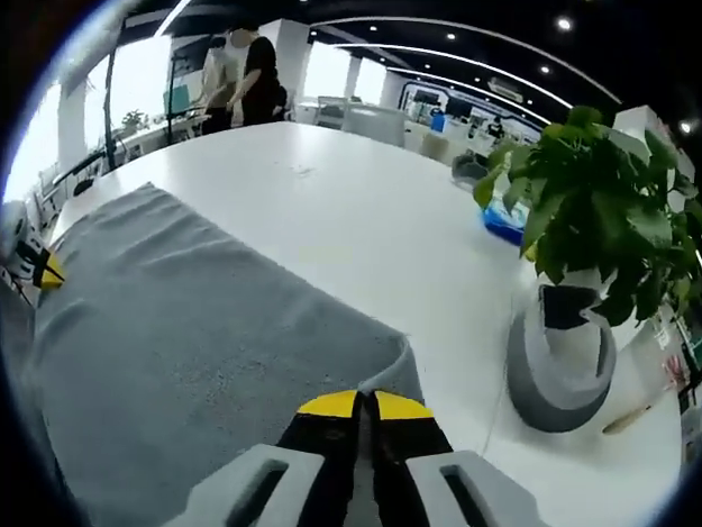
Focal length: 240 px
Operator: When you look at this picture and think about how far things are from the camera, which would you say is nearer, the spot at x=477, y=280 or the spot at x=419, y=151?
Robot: The spot at x=477, y=280
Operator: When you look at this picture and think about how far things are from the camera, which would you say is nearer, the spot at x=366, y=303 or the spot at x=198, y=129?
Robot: The spot at x=366, y=303
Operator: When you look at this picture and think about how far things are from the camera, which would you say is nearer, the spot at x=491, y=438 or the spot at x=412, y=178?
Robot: The spot at x=491, y=438
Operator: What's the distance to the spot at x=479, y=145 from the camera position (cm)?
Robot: About 233.8 cm
